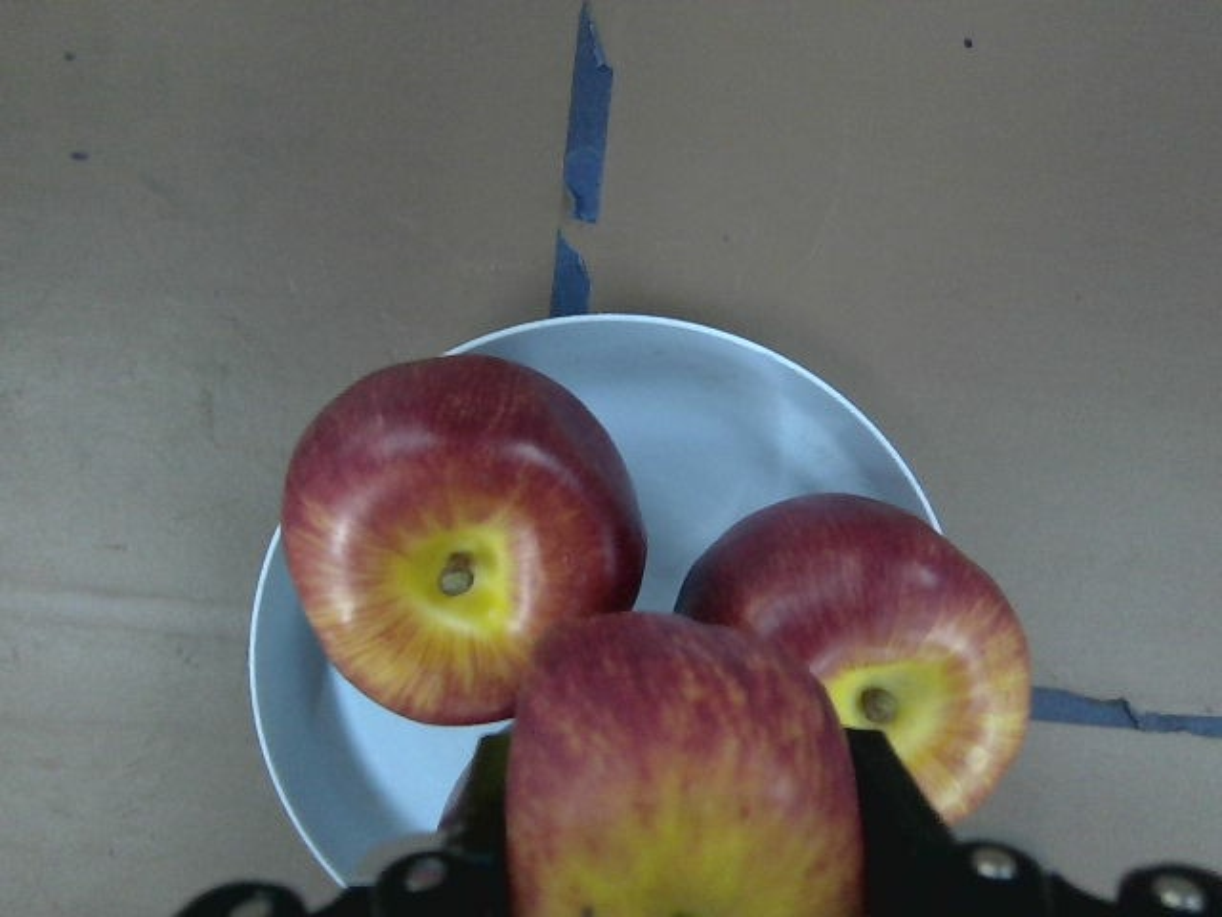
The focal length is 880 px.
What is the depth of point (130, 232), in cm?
22.5
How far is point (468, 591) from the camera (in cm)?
17.2
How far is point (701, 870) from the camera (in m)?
0.110
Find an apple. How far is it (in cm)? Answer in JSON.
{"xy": [461, 514], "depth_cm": 16.8}
